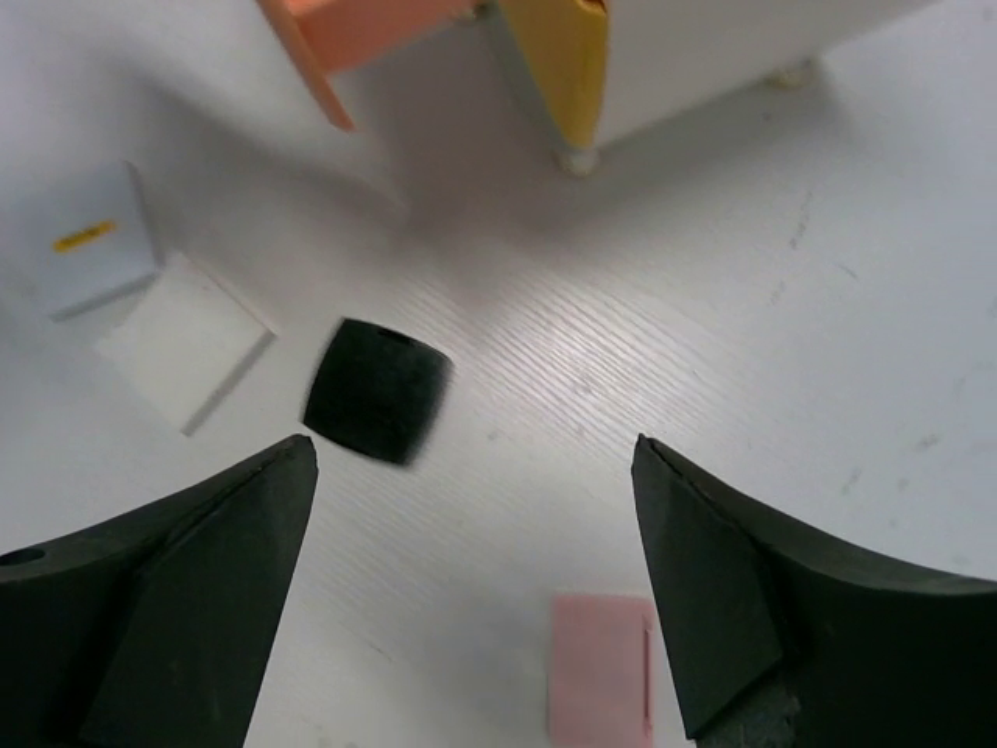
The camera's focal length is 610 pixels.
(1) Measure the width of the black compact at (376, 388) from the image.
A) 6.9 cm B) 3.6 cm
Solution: A
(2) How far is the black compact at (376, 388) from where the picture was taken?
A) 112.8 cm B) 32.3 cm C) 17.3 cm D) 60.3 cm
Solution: B
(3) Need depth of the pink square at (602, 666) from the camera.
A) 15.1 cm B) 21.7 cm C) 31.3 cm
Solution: C
